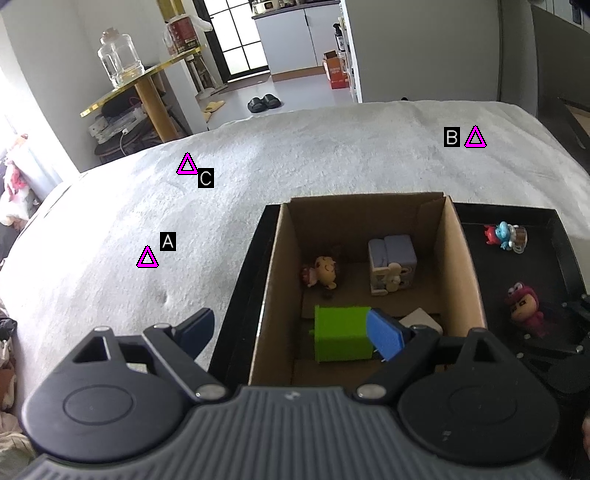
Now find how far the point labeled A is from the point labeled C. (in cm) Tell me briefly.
Somewhere around 29.8 cm.
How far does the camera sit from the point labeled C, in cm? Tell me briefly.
Estimated at 61.9 cm.
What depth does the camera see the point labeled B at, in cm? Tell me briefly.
Roughly 43.3 cm from the viewpoint.
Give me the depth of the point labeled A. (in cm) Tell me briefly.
41.6 cm, roughly.
